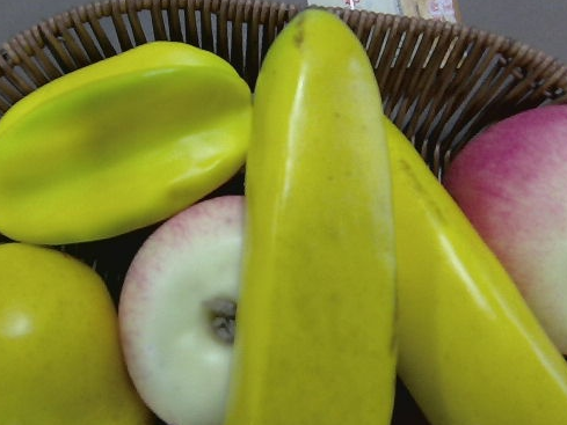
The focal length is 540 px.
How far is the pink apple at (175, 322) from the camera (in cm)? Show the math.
Physical span: about 6.5 cm
Opposite edges: (165, 421), (188, 209)
Apparent span = sqrt((188 - 165)^2 + (421 - 209)^2) = 213 px
Depth = focal length * physical span / apparent span = 540 * 6.5 / 213 = 16.5 cm
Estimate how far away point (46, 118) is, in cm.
17.1
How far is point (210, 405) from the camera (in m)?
0.154
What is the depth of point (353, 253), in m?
0.126
